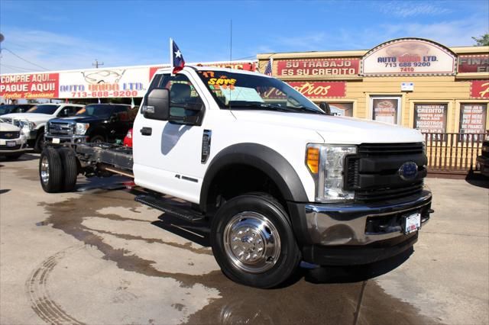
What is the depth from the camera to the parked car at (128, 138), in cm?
677.3
